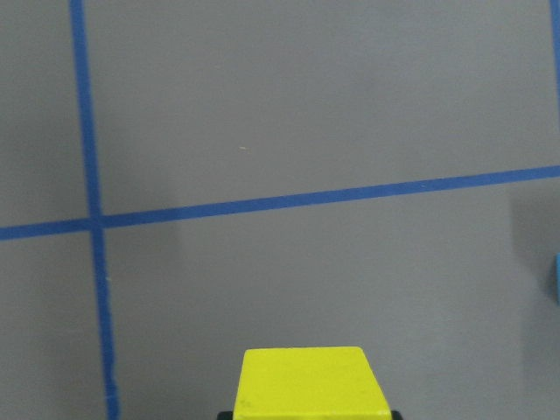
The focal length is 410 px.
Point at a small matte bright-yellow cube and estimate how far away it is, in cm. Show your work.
Position in the image: (306, 382)
Endpoints: (239, 383), (377, 383)
Span in pixels = 377 - 239 = 138 px
Physical span ~ 4.8 cm
Depth = focal length * physical span / span in pixels = 410 * 4.8 / 138 = 14.3 cm
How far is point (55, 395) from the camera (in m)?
0.31
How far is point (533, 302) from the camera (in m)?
0.36
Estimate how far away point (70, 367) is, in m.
0.31
